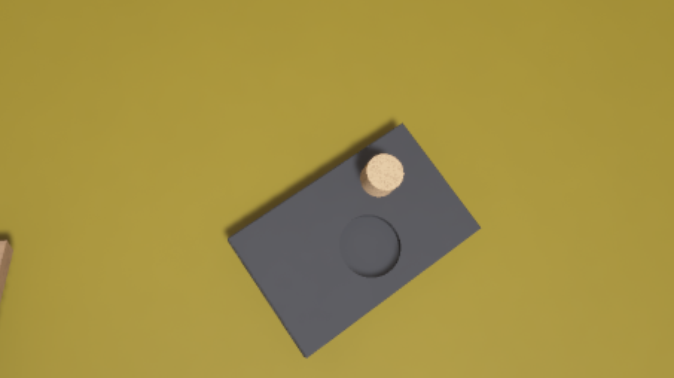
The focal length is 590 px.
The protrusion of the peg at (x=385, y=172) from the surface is 1.4 centimeters.
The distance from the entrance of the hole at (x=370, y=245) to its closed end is 0.4 centimeters.
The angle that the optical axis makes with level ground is 74°.
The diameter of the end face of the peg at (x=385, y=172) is 1.6 centimeters.
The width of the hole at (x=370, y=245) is 2.7 centimeters.
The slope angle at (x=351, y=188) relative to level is 1°.
